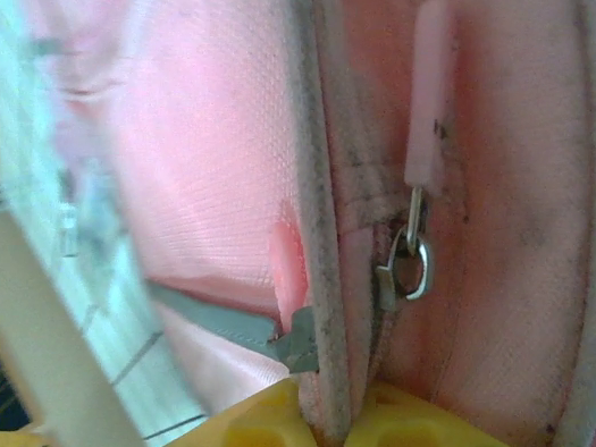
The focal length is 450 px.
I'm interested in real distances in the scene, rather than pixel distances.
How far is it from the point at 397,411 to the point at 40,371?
2.804 feet

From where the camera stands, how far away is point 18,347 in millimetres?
767

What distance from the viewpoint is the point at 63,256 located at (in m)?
0.650

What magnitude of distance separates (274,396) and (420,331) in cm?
3.0

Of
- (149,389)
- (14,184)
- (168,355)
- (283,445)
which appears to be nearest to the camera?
(283,445)

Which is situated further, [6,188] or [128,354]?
[6,188]

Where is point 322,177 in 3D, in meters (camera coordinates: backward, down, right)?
(-0.070, -0.007, 0.004)

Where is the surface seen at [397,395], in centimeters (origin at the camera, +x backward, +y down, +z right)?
(-7.9, 3.1, 1.8)

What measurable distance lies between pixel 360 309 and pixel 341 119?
0.032m

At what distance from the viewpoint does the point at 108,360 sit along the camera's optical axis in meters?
0.687

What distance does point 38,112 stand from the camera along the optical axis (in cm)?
50.3

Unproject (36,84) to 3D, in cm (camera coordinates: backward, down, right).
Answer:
(-47.3, -14.2, -26.6)

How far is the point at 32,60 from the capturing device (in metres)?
0.456

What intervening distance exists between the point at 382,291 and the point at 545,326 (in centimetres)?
3.2

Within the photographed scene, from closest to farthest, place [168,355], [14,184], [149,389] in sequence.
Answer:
[168,355] < [149,389] < [14,184]

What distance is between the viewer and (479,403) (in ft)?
0.274

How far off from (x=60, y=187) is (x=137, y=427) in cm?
40.8

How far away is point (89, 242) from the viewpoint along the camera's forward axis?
1.770 feet

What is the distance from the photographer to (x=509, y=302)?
3.24 inches

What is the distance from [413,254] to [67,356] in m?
0.855

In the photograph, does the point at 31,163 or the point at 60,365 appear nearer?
the point at 31,163

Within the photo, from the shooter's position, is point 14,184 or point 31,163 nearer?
point 31,163

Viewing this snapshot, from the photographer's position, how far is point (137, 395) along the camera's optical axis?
2.097ft
